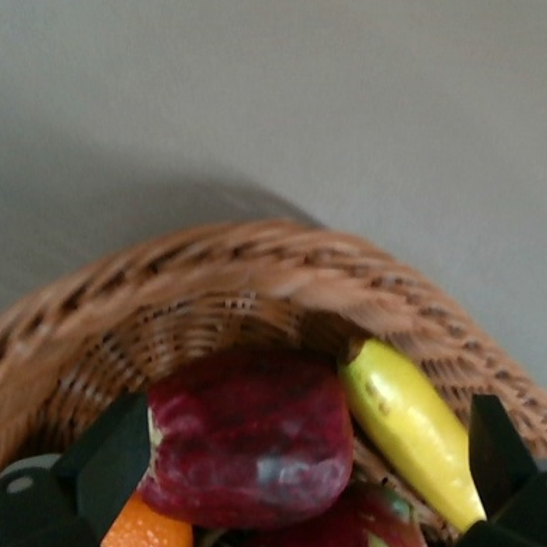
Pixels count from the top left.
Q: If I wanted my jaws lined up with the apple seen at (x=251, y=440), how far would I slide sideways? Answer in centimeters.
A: Just about 2.2cm left.
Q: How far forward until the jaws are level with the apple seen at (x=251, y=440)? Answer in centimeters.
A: Close to 2.6cm.
